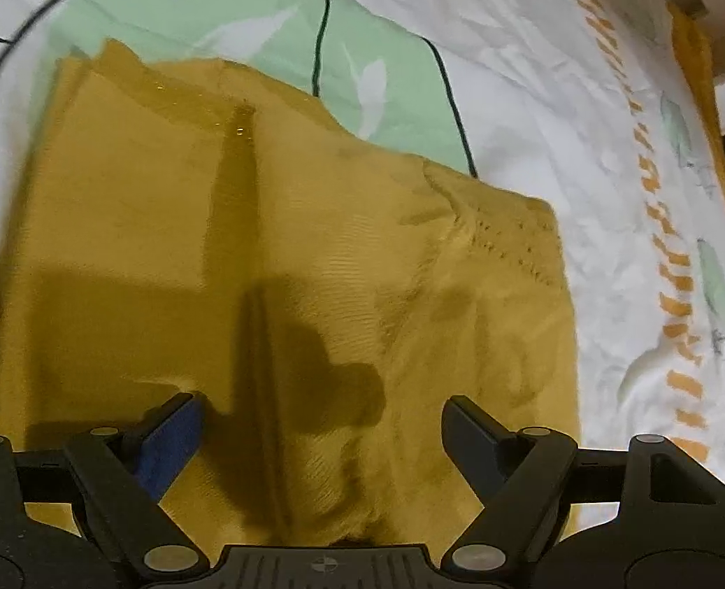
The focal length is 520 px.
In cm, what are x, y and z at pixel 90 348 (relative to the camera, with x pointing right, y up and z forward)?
(-7.2, -1.5, 12.5)

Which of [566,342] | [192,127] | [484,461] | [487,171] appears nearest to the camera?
[484,461]

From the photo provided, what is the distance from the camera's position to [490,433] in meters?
0.115

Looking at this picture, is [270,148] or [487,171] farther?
[487,171]

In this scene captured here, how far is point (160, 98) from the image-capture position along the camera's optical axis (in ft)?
0.519

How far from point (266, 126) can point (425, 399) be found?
0.361 ft

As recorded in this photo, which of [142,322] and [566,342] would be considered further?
[566,342]

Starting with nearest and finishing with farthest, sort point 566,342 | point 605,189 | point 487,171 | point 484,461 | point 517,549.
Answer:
point 517,549
point 484,461
point 566,342
point 487,171
point 605,189

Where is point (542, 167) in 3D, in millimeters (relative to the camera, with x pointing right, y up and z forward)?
(111, 77, 299)

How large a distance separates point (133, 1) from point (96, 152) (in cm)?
7.5

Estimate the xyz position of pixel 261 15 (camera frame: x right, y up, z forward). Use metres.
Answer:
(-0.043, 0.124, 0.205)

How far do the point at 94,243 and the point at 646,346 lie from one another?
14.45 inches

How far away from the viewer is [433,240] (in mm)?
187

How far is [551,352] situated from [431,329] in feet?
0.197

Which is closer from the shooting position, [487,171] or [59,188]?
[59,188]

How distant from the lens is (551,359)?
0.198 meters

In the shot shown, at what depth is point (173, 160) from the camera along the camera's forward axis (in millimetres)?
158

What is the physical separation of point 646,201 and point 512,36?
0.200 meters

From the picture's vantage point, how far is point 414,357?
0.544 ft

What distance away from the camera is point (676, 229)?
1.581ft

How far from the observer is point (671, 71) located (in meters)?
0.704

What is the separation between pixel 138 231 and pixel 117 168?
2.2 centimetres

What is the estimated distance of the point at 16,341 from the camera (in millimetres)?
112
